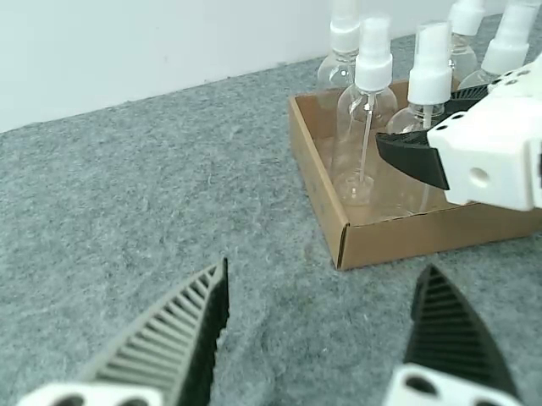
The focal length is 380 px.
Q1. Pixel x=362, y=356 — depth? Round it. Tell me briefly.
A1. Measured from the camera, pixel x=362, y=356 is 10 inches away.

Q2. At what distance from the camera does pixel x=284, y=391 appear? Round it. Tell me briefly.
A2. Looking through the camera, pixel x=284, y=391 is about 9 inches away.

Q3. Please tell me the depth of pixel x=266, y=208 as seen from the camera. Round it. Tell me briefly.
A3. The camera's distance to pixel x=266, y=208 comes out to 13 inches.

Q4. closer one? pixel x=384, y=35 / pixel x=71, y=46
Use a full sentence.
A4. Comparing pixel x=384, y=35 and pixel x=71, y=46, the smaller distance from the camera belongs to pixel x=384, y=35.

